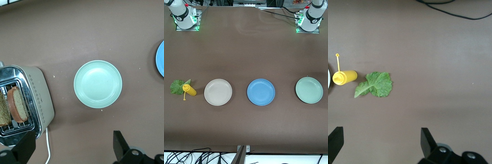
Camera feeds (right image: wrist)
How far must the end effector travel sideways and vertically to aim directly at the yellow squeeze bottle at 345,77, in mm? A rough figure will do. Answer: 145 millimetres to the left, then 43 millimetres up
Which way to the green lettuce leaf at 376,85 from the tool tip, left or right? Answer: left
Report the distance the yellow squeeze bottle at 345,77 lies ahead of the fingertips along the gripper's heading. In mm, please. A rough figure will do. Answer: 292 millimetres
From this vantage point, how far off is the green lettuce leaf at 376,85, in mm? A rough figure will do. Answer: 568 millimetres
